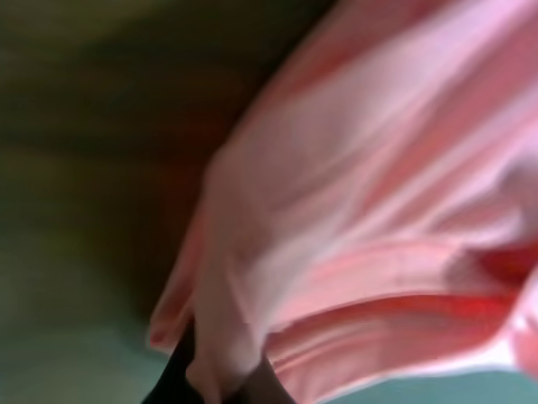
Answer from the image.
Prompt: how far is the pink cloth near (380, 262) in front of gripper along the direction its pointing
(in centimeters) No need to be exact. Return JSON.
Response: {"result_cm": 4}

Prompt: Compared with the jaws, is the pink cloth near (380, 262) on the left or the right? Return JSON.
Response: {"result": "right"}

